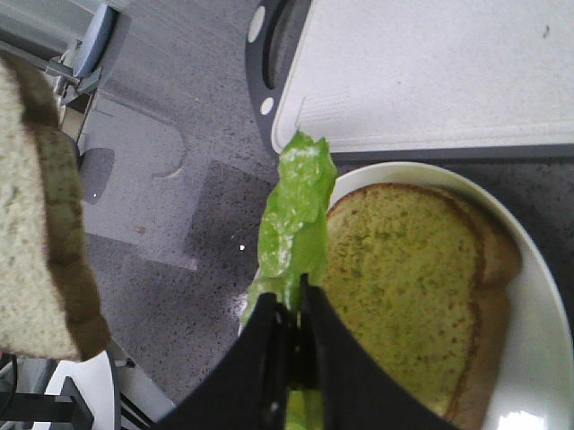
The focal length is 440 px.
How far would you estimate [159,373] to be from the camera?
1.275 feet

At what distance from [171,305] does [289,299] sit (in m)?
0.324

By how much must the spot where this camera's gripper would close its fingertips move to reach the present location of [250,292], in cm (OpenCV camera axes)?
(-1.3, -0.6, 1.2)

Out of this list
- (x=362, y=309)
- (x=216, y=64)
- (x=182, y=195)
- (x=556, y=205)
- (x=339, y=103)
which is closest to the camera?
(x=556, y=205)

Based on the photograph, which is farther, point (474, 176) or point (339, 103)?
point (339, 103)

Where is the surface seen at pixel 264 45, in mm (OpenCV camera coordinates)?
(-17, -139, 386)

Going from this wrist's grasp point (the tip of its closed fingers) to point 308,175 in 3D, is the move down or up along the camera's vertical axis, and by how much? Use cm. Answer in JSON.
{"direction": "up", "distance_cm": 4.1}

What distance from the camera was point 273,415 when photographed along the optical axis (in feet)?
0.208

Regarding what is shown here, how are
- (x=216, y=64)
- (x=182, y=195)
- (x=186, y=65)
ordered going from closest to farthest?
(x=182, y=195)
(x=216, y=64)
(x=186, y=65)

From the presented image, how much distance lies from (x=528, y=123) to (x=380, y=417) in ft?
0.546

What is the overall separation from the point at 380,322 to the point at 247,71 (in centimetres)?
27.8

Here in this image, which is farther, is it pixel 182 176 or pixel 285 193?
pixel 182 176

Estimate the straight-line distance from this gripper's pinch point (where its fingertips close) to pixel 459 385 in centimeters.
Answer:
8.2

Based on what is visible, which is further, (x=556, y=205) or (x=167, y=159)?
(x=167, y=159)

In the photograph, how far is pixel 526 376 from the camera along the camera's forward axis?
155 mm

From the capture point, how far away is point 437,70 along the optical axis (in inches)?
9.33

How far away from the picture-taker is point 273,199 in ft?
0.447

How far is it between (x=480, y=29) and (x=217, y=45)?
0.356 meters

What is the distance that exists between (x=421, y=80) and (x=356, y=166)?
0.197 feet

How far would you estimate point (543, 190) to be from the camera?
7.07 inches

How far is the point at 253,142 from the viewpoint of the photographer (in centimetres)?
38.2

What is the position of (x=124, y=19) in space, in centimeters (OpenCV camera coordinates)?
(-37.1, -43.0, 103.2)

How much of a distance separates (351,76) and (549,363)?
205 mm

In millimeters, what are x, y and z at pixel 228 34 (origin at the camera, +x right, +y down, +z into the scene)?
(-64, -193, 504)

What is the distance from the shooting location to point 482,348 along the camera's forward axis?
0.533 feet

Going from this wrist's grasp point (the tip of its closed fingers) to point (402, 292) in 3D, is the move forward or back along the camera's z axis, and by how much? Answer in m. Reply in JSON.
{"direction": "forward", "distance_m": 0.070}

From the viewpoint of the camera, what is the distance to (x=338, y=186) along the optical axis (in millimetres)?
246
